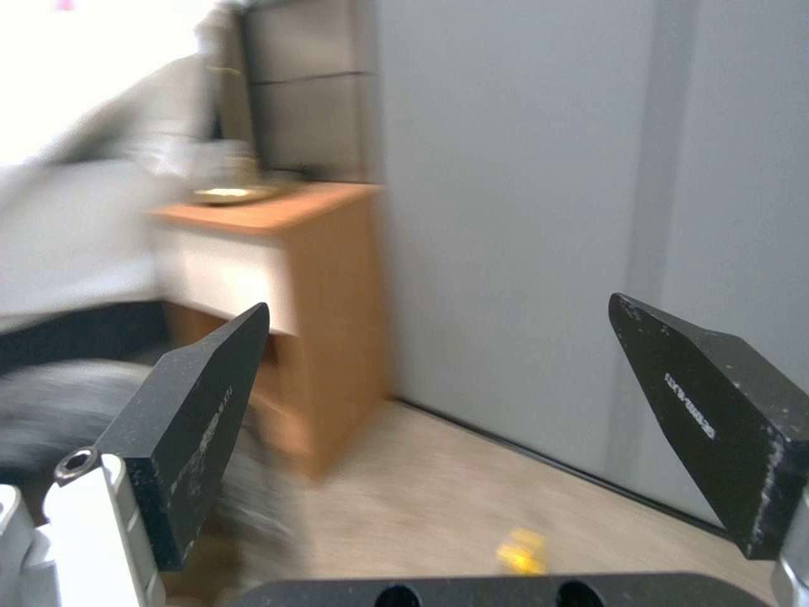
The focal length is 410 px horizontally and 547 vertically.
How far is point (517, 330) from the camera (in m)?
0.817
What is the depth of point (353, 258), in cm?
89.8
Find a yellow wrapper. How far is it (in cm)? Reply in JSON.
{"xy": [522, 551], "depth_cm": 71.6}
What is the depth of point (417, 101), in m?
0.729
